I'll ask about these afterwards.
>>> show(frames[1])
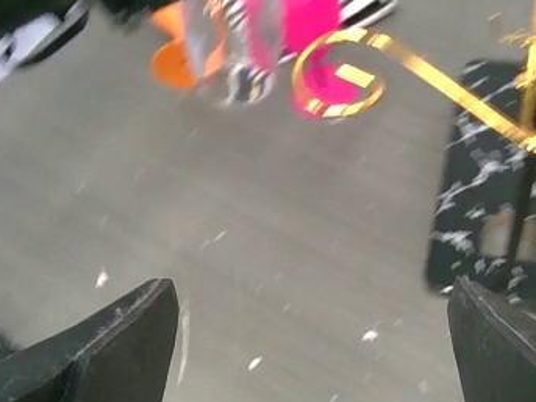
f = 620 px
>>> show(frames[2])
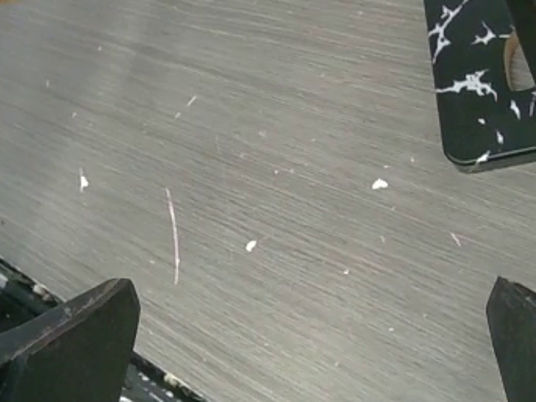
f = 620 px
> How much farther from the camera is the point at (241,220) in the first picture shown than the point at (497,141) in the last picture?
10.7 in.
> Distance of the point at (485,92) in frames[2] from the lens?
About 14.4 in.
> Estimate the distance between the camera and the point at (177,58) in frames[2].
About 20.9 in.
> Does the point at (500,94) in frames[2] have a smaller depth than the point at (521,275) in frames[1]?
Yes.
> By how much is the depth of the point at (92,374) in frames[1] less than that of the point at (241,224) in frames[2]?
14.4 in.
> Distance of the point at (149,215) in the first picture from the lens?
About 25.8 in.
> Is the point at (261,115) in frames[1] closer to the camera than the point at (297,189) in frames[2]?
No.
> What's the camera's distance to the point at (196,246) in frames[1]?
About 24.6 in.
